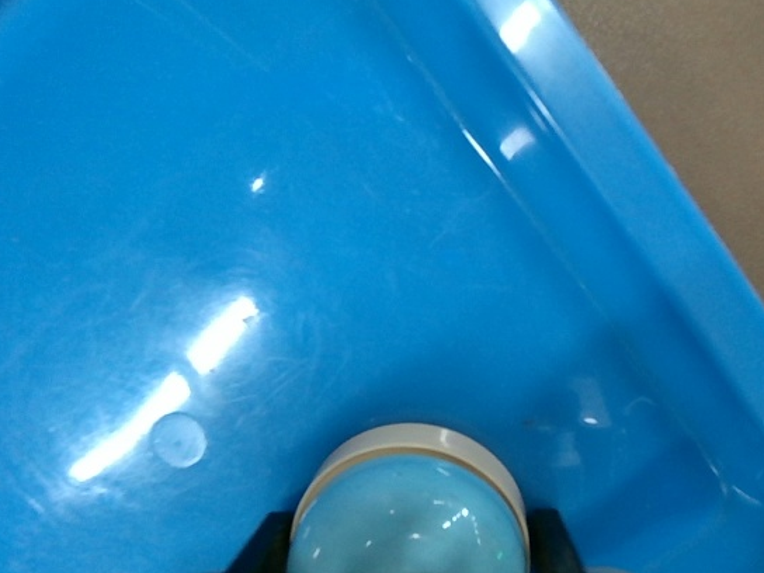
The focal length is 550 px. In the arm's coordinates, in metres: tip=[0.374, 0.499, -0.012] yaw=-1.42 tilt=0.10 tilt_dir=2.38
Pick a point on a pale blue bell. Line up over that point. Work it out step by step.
Pale blue bell: pixel (409, 541)
Where the gripper would land: (412, 530)
Gap right in the picture ≈ 0.007 m
Gap up in the picture ≈ 0.027 m (measured parallel to the ground, though from here the point appears below the landing spot)
Picture right, in the arm's axes = (cos(yaw), sin(yaw)) = (cos(-1.42), sin(-1.42)) = (0.150, -0.989)
Picture up, in the arm's axes = (-sin(yaw), cos(yaw)) = (0.989, 0.150)
Move = gap right × picture right + gap up × picture up = 0.007 × (0.150, -0.989) + 0.027 × (0.989, 0.150) = (0.028, -0.003) m
Goal = tip + move = (0.374, 0.499) + (0.028, -0.003) = (0.402, 0.496) m
Distance to move = √(0.028² + (-0.003)²) = 0.028 m
Lined up before moving (within 0.02 m)? 0.028 ≥ 0.02, so no
